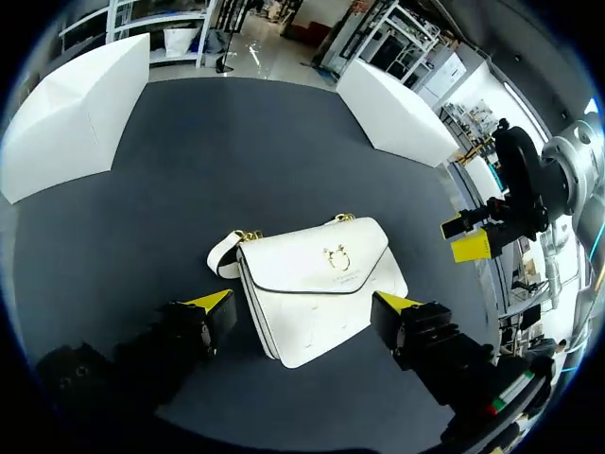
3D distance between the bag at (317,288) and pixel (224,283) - 11.1 centimeters
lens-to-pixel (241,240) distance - 22.6 centimeters
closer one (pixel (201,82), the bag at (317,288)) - the bag at (317,288)
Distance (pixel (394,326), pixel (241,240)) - 18.9 centimeters
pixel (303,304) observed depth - 19.2 centimeters
